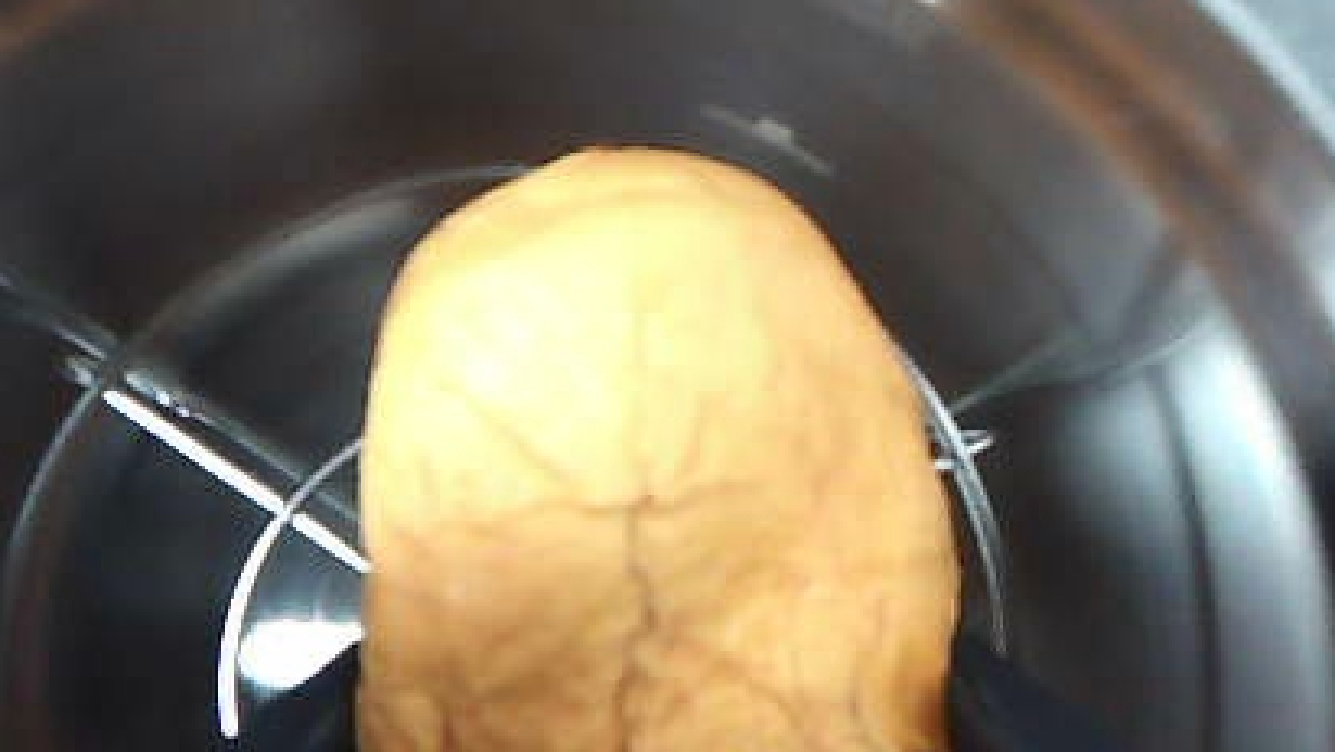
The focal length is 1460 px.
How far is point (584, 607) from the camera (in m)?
0.100
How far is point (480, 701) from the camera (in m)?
0.099
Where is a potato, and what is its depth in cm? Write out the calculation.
Location: (656, 695)
Endpoints: (366, 633), (952, 633)
Size in pixels = 952 - 366 = 586 px
Actual size ≈ 4.2 cm
Distance from the camera = focal length × actual size / size in pixels = 1460 × 4.2 / 586 = 10.5 cm
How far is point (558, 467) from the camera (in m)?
0.100
